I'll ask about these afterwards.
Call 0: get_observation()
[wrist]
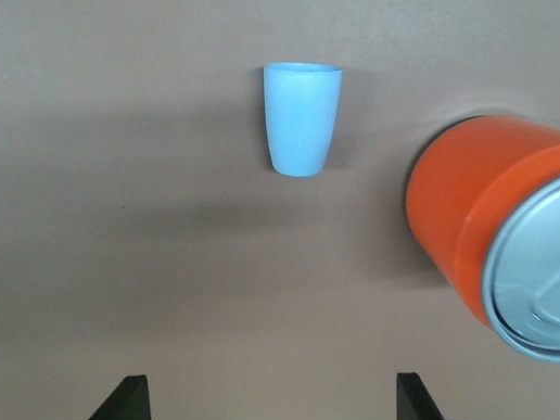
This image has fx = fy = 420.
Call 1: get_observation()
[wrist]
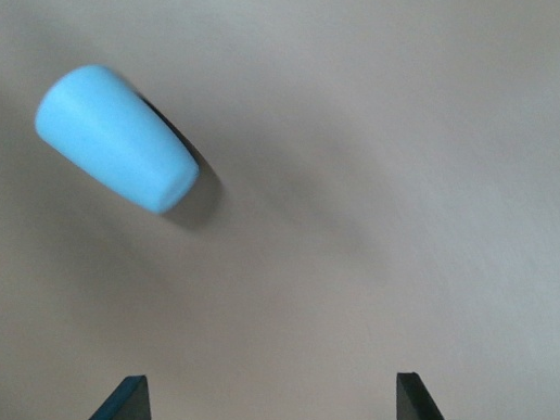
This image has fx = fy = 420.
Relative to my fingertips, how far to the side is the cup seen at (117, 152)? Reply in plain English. Measured sideways from the fingers, the position of the cup seen at (117, 152) is 11.9 cm to the left.
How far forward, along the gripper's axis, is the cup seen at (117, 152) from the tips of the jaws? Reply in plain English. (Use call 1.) For the fingertips to be even with the cup seen at (117, 152), the arm must advance 14.8 cm.
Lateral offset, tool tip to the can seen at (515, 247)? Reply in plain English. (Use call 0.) The side-to-side move that centers the gripper on the can seen at (515, 247) is 16.8 cm to the right.
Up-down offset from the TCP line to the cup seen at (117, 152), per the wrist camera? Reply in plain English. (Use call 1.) Relative to where the jaws point in the wrist view, the cup seen at (117, 152) is 9.7 cm up.
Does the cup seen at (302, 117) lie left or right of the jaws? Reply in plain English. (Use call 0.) The cup seen at (302, 117) is positioned to the gripper's right.
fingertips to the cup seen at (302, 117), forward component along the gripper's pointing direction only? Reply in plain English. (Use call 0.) Measured along the approach axis, the fingertips are short of the cup seen at (302, 117) by 25.3 cm.
